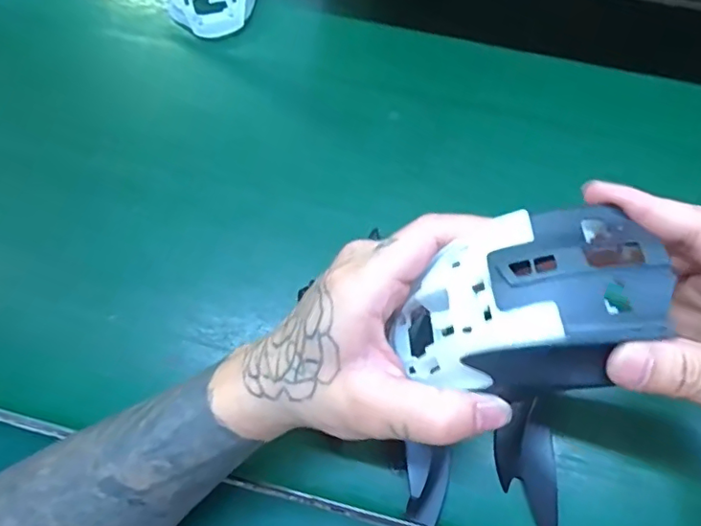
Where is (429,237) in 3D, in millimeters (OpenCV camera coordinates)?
(33, -10, 217)

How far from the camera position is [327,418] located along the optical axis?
0.225 meters

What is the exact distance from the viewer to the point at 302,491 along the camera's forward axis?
32.9 cm

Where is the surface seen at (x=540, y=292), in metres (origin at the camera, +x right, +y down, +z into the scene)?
(0.069, 0.011, 0.188)

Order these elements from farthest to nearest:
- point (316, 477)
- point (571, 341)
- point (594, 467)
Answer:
point (316, 477) > point (594, 467) > point (571, 341)

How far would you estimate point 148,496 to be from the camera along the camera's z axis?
0.268 meters

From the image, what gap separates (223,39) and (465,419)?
36.0 centimetres

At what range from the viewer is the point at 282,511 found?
33.0cm

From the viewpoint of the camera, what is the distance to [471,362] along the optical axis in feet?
0.646

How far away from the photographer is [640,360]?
0.172 metres

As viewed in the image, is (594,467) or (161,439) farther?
(594,467)

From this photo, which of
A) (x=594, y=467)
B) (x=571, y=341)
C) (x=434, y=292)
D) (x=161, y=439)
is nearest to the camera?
(x=571, y=341)

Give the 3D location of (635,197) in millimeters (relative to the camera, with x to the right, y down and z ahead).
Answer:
(113, -26, 201)

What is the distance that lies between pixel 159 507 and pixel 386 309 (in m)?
0.152

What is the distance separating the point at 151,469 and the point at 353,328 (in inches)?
4.76

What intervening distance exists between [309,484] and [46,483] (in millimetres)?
128

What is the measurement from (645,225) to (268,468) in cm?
25.5

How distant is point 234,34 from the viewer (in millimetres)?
446

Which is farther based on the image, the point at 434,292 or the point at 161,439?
the point at 161,439

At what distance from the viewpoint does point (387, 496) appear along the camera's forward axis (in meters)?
0.309

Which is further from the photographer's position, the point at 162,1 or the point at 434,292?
the point at 162,1

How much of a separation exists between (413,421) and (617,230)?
0.107 meters

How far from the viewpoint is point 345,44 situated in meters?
0.407
